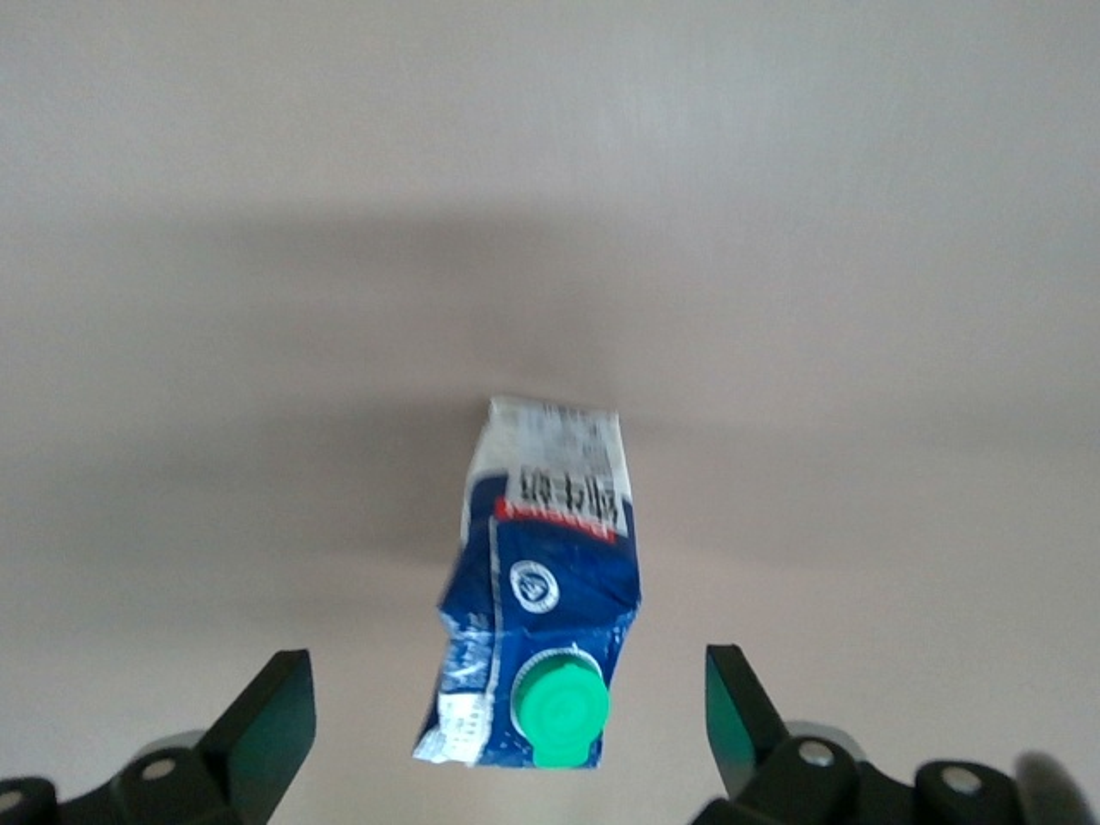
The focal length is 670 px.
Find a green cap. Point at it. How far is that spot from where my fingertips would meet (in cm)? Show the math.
Where the fingertips would meet: at (510, 657), depth ≈ 16.4 cm
Green cap: at (562, 703), depth ≈ 21.7 cm
Ahead = object depth - fingertip depth = 21.7 - 16.4 = 5.3 cm
Right of the fingertips ≈ 1.4 cm
Down from the fingertips ≈ 3.5 cm
Distance = sqrt(ahead^2 + right^2 + down^2) = sqrt(5.3^2 + 1.4^2 + 3.5^2) = 6.5 cm
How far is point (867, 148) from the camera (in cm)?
34.2
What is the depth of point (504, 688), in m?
0.220
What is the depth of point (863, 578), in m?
0.431
